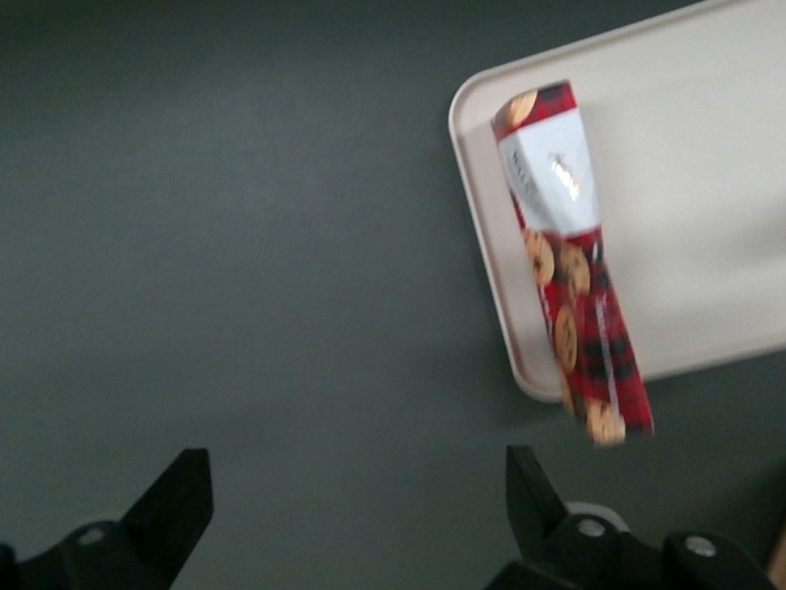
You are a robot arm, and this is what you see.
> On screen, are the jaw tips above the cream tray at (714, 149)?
no
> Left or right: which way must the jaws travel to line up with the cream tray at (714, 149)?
right
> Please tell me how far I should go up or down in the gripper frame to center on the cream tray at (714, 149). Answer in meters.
0.118 meters up
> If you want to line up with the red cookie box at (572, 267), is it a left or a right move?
right
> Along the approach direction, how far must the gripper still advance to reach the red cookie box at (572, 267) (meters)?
0.174 meters
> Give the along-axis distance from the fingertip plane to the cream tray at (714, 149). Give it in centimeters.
24.2 centimeters
